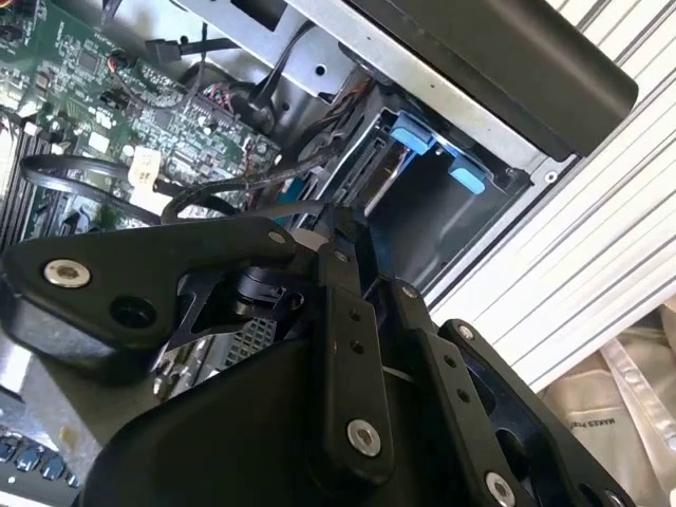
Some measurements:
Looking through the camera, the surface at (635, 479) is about 52.7 cm away.
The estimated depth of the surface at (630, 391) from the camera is 57.0 cm.
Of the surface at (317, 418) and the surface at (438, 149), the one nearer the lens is the surface at (317, 418).
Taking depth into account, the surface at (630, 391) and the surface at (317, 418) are 66.9 cm apart.
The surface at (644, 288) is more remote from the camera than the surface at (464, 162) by 21.6 cm.
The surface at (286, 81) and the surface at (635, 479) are 62.7 cm apart.
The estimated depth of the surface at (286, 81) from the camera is 30.2 cm.
